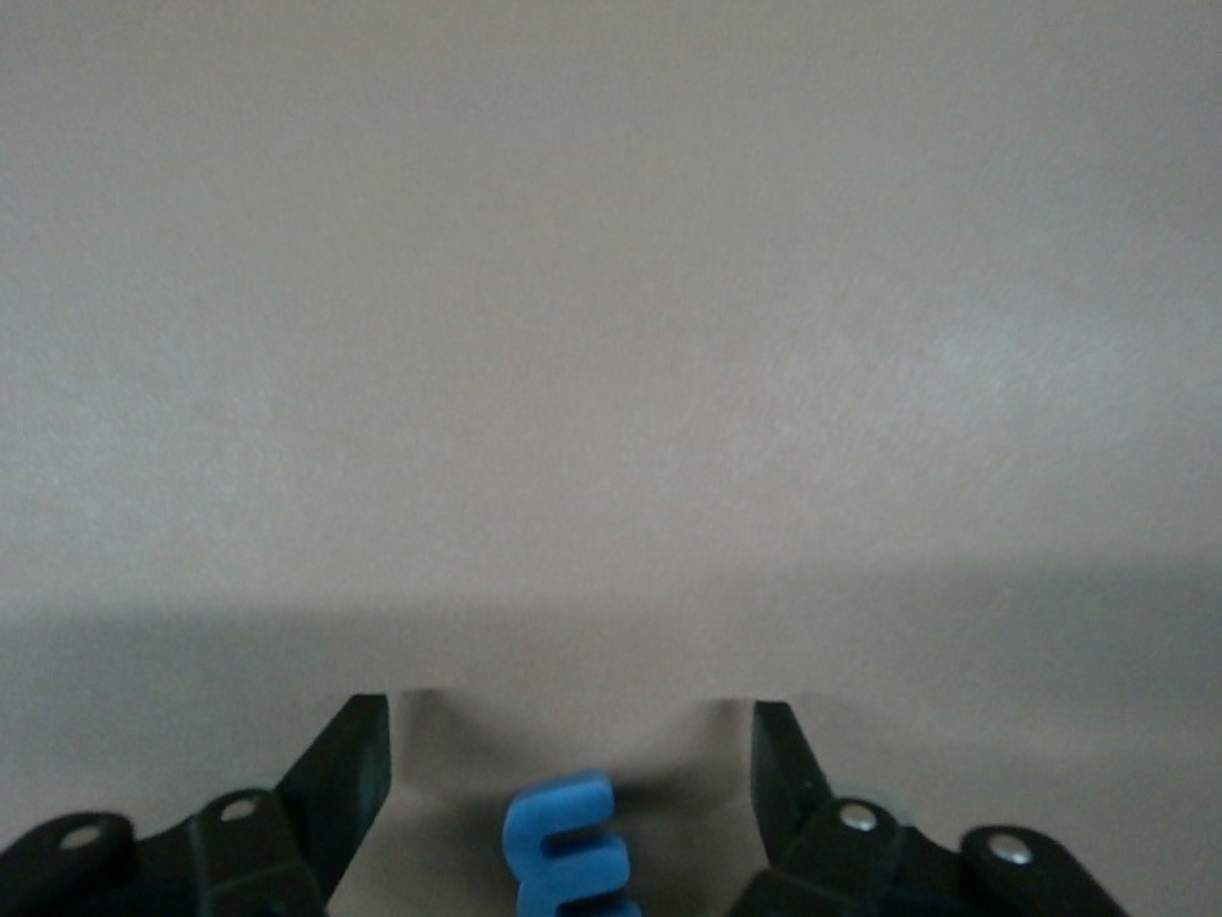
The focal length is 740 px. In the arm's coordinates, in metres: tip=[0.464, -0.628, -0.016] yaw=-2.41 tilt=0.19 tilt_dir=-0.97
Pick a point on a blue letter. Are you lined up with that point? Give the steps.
Blue letter: at (568, 847)
Where the gripper would land: (570, 746)
Error right in the picture ≈ 0.000 m
Error up in the picture ≈ -0.015 m
Picture right, in the arm's axes = (cos(yaw), sin(yaw)) = (cos(-2.41), sin(-2.41)) = (-0.744, -0.668)
Picture up, in the arm's axes = (-sin(yaw), cos(yaw)) = (0.668, -0.744)
Move = error right * picture right + error up * picture up = 0.000 * (-0.744, -0.668) + (-0.015) * (0.668, -0.744) = (-0.010, 0.011) m
Goal = tip + move = (0.464, -0.628) + (-0.010, 0.011) = (0.454, -0.617) m
Distance to move = sqrt((-0.010)^2 + 0.011^2) = 0.015 m
Lined up (within 0.02 m)? 0.015 < 0.02, so yes
